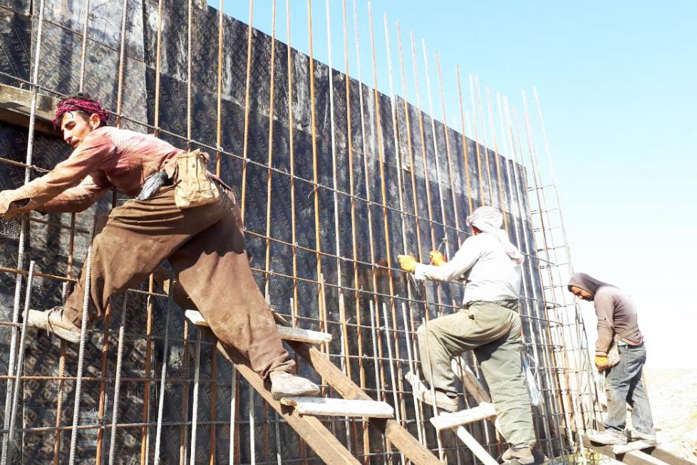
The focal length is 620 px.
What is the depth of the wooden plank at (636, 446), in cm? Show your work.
Endpoints: (611, 450), (655, 442)
Actual span ≈ 37.4 cm
Span in pixels = √((655 − 611)² + (450 − 442)²) = 45 px
Distance from the camera = focal length × actual span / span in pixels = 620 × 37.4 / 45 = 515.3 cm
